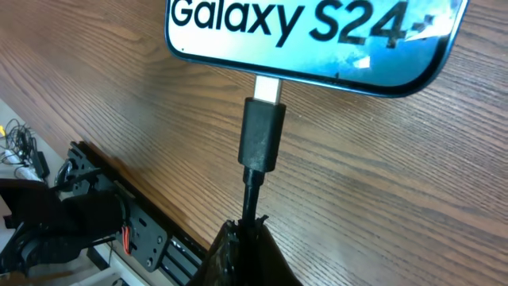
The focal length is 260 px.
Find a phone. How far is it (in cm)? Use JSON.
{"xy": [318, 44], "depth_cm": 5.9}
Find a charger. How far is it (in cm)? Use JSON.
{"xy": [262, 135], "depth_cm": 8.1}
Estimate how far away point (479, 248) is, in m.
0.211
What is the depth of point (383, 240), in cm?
24.3
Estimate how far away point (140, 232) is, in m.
0.352
